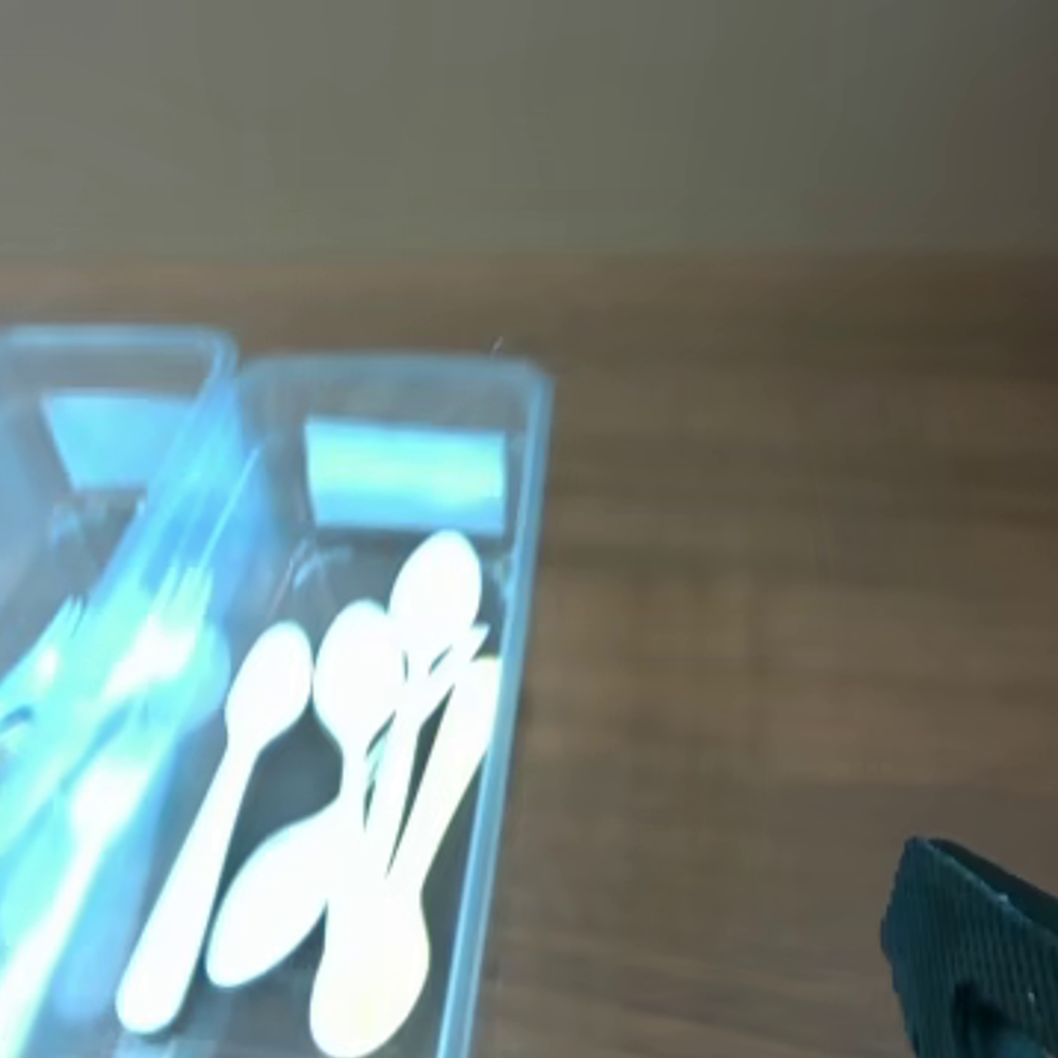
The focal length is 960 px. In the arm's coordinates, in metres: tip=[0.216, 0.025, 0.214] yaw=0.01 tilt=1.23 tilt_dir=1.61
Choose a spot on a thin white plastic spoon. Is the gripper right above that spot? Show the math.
Thin white plastic spoon: pixel (270, 911)
Where the gripper would land: below the picture
Offset right in the picture ≈ -0.068 m
Offset up in the picture ≈ 0.097 m
Picture right, in the arm's axes = (cos(yaw), sin(yaw)) = (cos(0.01), sin(0.01)) = (1.000, 0.010)
Picture up, in the arm's axes = (-sin(yaw), cos(yaw)) = (-0.010, 1.000)
Move = offset right × picture right + offset up × picture up = -0.068 × (1.000, 0.010) + 0.097 × (-0.010, 1.000) = (-0.069, 0.096) m
Target = tip + move = (0.216, 0.025) + (-0.069, 0.096) = (0.147, 0.121) m
Length of the move = √((-0.069)² + 0.096²) = 0.118 m
Lined up (within 0.02 m)? 0.118 ≥ 0.02, so no
